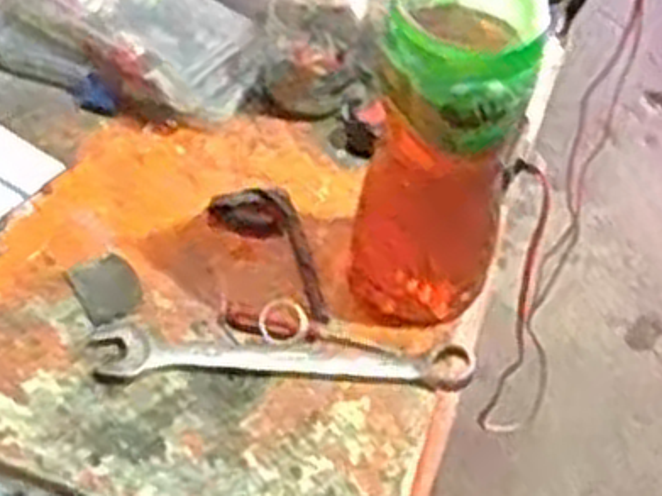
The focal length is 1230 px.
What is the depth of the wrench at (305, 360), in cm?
66.7
